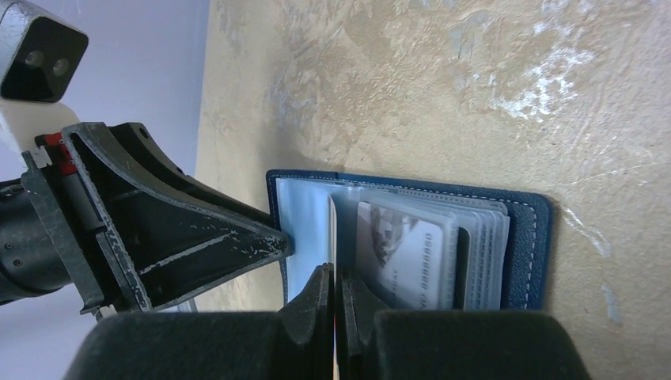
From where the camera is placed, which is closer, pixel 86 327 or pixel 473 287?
pixel 473 287

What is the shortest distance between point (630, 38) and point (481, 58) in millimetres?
39

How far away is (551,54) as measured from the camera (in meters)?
0.092

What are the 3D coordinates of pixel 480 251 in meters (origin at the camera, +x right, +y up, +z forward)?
(0.041, -0.017, 0.100)

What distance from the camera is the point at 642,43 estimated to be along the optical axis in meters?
0.076

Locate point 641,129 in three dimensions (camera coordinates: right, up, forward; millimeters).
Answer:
(68, 15, 77)

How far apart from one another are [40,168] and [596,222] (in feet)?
0.688

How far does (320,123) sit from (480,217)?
115mm

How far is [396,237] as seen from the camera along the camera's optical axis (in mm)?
122

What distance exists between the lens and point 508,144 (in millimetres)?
103

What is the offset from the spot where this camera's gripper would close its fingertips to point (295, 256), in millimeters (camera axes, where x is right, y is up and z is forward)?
(-25, -10, 55)

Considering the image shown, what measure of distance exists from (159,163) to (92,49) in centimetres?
26.2

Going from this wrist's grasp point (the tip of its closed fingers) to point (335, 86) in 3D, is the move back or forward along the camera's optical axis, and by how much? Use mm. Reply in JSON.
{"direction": "forward", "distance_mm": 28}

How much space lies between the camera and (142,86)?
0.399 meters

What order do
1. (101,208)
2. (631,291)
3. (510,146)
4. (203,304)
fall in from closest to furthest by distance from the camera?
(631,291) → (510,146) → (101,208) → (203,304)

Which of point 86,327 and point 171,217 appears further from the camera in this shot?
point 86,327

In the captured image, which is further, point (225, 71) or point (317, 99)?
point (225, 71)

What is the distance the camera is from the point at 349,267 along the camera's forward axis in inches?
5.11

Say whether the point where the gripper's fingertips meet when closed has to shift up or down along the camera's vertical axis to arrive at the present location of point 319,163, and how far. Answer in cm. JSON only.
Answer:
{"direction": "up", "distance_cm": 4.4}

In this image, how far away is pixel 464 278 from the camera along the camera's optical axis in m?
0.105

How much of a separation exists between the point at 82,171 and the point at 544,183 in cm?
18.8

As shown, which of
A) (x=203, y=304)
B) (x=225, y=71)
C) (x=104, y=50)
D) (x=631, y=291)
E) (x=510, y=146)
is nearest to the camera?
(x=631, y=291)

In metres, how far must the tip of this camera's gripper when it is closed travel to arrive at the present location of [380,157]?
0.046

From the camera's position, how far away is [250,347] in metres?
0.032

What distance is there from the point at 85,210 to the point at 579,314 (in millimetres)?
201

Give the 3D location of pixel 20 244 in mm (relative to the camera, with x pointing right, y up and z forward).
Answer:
(-155, -24, 164)

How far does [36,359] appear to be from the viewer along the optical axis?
1.782 feet
